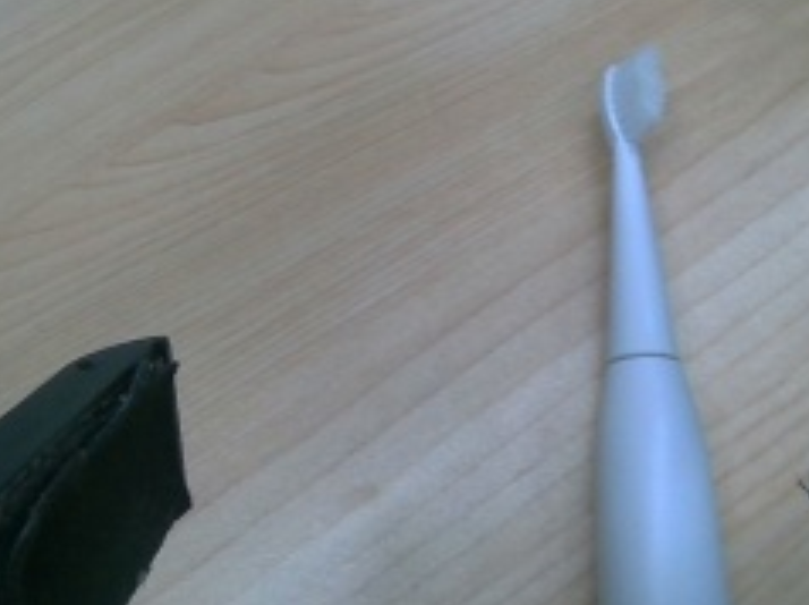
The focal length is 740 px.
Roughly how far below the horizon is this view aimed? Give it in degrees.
66
